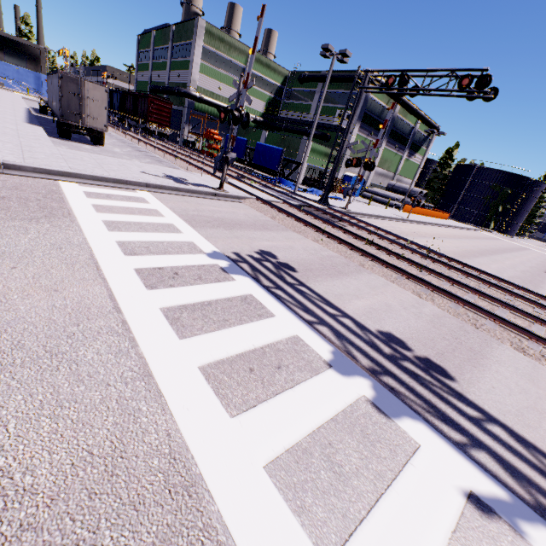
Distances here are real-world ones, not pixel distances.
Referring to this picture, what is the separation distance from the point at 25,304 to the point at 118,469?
279 cm

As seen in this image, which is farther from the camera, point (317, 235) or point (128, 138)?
point (128, 138)

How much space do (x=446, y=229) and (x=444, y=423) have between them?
36950 millimetres

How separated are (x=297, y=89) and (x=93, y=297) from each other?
49.9 metres

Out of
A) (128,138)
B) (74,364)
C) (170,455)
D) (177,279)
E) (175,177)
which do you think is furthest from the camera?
(128,138)

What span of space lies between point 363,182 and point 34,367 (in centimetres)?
4334

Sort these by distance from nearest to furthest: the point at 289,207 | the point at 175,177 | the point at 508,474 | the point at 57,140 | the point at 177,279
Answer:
the point at 508,474
the point at 177,279
the point at 175,177
the point at 289,207
the point at 57,140

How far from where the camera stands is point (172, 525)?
206 centimetres

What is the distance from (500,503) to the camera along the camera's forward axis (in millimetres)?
2928

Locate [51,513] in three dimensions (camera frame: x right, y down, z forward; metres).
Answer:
(-1.58, 1.71, 1.95)

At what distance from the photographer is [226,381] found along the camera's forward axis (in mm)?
3426

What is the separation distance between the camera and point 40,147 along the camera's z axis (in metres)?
12.0

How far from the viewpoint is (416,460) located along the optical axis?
3135mm

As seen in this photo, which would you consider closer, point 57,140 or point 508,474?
point 508,474

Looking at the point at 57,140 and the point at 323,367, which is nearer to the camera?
the point at 323,367

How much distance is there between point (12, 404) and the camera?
2523 mm

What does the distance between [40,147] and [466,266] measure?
2056cm

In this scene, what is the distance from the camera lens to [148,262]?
18.7 ft

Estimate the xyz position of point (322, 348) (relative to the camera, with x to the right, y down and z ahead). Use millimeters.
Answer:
(825, 1269, 4590)

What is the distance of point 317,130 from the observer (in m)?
38.9

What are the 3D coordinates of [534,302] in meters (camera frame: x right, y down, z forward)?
(9.86, 1.11, 10.30)

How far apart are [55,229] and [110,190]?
4423 millimetres

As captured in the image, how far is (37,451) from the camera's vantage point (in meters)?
2.25
